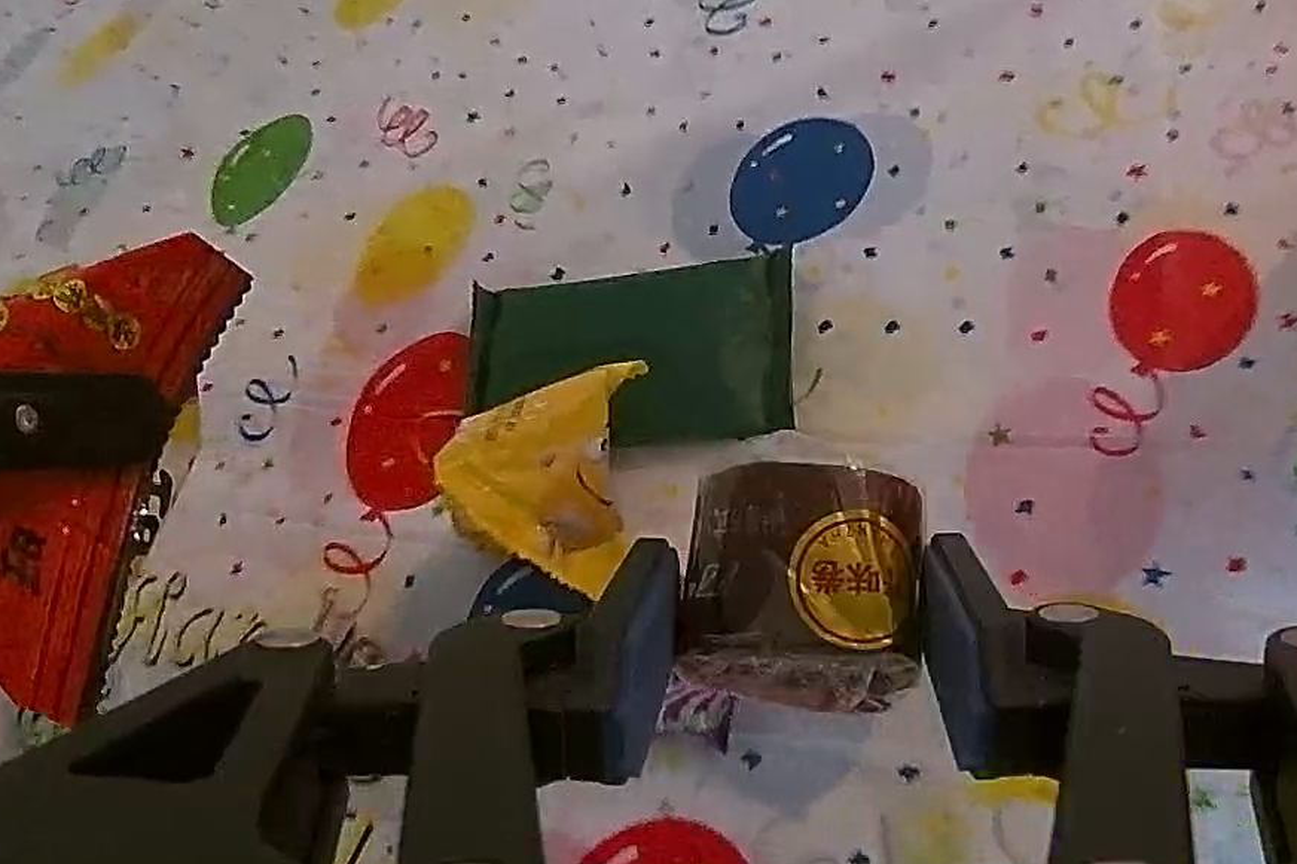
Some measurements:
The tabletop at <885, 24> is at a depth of 0.327 m.
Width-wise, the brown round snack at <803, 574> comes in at 0.014 m.
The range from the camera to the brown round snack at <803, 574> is 0.129 m.
